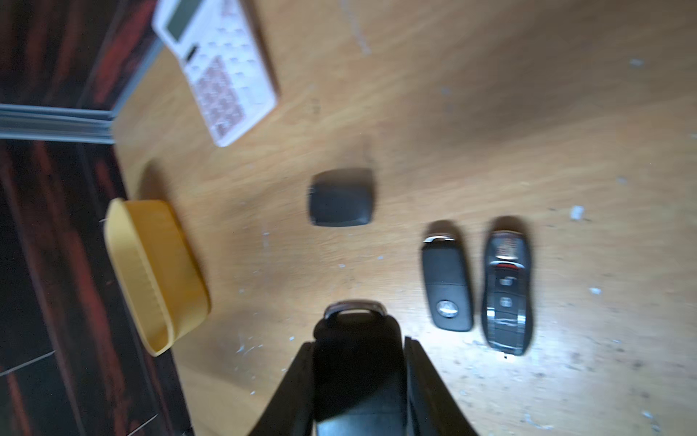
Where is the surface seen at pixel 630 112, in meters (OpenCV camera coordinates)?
(0.145, -0.050, 0.127)

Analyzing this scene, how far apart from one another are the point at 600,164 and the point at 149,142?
61.2 cm

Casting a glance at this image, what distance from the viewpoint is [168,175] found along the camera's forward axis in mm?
426

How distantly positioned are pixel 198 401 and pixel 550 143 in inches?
29.04

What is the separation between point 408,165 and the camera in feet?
0.638

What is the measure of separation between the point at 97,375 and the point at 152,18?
0.664 m

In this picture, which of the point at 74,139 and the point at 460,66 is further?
the point at 74,139

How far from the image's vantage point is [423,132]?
0.184m

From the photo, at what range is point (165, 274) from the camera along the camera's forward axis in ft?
1.242

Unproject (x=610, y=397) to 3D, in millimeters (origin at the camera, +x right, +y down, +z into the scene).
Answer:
(161, 106, 151)

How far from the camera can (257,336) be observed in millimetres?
358

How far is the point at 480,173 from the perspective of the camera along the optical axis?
0.168 meters

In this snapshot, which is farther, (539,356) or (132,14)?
(132,14)

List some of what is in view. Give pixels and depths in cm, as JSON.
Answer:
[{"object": "red button", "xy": [508, 266], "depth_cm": 15.5}, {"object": "round emblem", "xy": [447, 309], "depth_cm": 18.2}, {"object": "car key", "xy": [354, 328], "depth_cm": 7.8}]

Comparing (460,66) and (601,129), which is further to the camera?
(460,66)

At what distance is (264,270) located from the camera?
1.057 ft

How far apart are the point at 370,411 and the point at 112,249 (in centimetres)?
60.2

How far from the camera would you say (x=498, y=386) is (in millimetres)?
187
